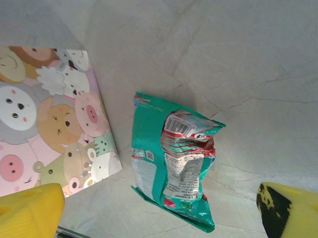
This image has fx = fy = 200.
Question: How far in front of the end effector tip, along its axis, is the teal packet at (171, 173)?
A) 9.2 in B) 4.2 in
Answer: B

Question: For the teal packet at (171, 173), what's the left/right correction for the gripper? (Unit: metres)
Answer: Right by 0.015 m.

